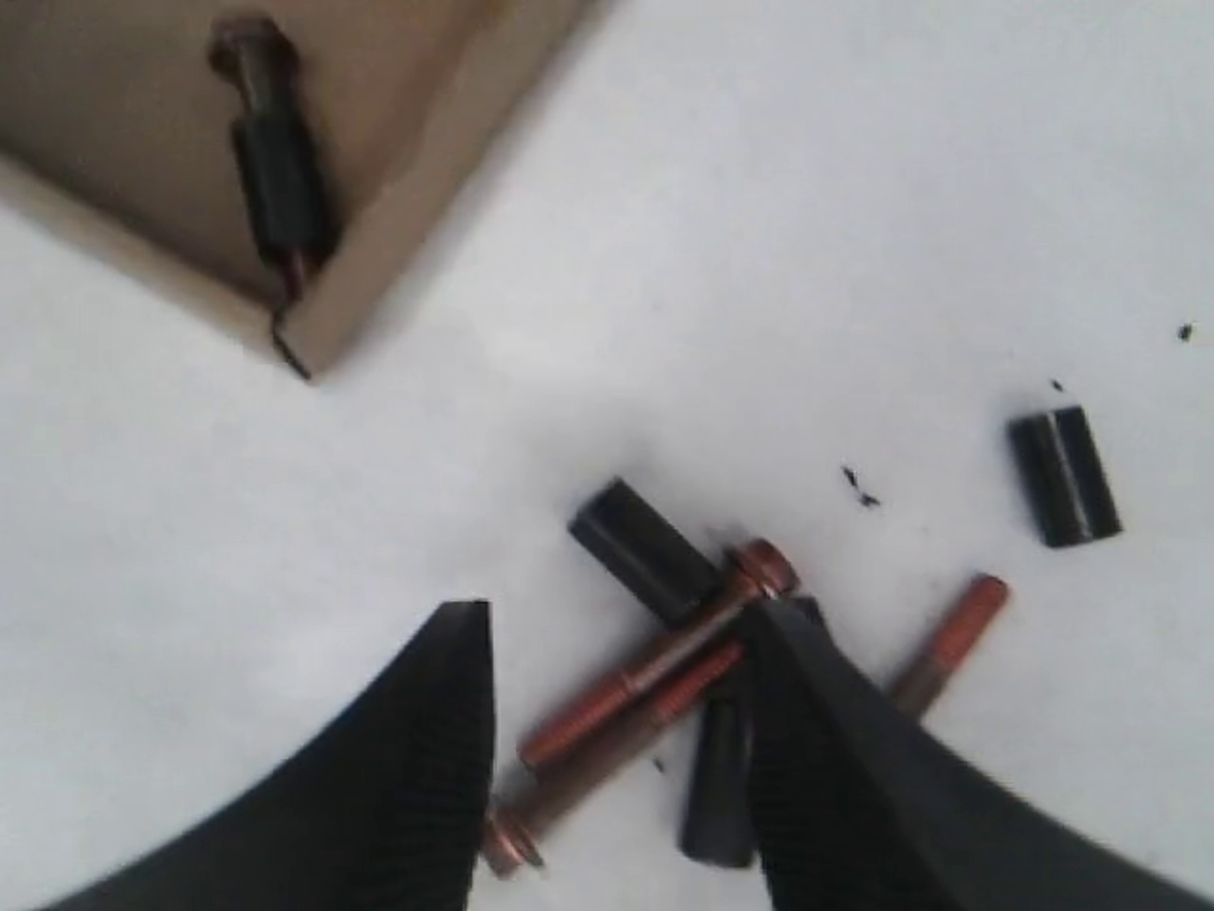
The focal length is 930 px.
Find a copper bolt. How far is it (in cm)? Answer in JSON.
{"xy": [761, 574], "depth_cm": 22.3}
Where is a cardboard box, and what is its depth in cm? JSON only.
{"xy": [116, 112], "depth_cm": 23.5}
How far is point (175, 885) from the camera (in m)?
0.061
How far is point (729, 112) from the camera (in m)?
0.257
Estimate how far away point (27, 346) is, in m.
0.221
